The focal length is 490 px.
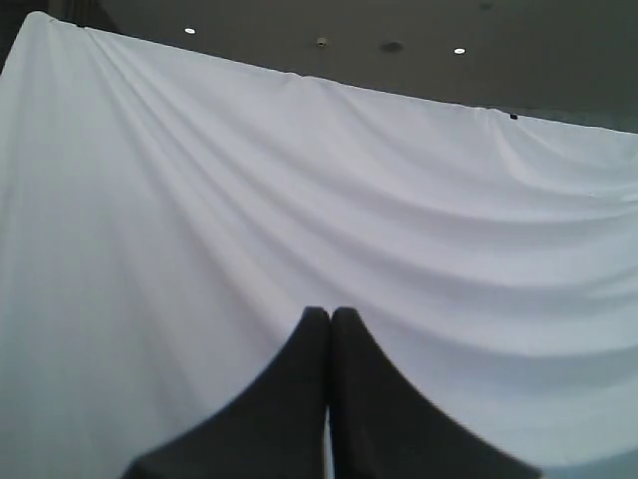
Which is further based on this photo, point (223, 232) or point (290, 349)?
point (223, 232)

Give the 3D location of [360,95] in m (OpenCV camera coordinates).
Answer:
(0.050, -0.145, 0.573)

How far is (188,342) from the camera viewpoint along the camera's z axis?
1.626ft

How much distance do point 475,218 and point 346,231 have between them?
0.489 ft

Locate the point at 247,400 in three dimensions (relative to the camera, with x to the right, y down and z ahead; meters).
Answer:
(-0.011, 0.028, 0.076)

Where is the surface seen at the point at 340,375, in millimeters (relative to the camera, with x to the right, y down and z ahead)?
(4, 28, 89)

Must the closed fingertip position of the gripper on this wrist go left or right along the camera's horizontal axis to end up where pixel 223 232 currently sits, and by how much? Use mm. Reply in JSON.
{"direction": "left", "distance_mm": 100}

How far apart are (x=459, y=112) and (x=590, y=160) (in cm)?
17.1

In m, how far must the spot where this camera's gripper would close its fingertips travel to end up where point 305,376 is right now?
0.038

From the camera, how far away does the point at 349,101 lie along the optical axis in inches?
22.42

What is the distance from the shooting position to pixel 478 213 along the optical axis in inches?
21.92

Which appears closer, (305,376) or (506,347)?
(305,376)

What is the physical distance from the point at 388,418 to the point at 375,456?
12 mm

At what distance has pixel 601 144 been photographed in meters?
0.608

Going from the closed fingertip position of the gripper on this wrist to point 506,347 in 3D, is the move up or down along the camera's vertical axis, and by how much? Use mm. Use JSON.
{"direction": "down", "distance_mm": 102}

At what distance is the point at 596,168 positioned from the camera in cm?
60.0

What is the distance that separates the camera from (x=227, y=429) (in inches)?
2.58

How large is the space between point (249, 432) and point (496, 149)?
1.878 ft

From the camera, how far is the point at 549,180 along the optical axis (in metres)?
0.589

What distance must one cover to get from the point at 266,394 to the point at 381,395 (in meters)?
0.018

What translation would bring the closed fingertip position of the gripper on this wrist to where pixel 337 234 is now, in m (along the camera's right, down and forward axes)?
(0.020, -0.019, 0.404)

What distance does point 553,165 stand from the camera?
1.942 feet

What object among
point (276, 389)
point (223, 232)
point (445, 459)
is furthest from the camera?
point (223, 232)

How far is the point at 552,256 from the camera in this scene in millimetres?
567

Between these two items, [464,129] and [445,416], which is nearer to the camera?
[445,416]

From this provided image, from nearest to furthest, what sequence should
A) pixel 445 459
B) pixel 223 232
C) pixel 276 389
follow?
pixel 445 459 < pixel 276 389 < pixel 223 232

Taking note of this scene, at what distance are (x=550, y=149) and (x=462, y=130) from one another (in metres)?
0.110
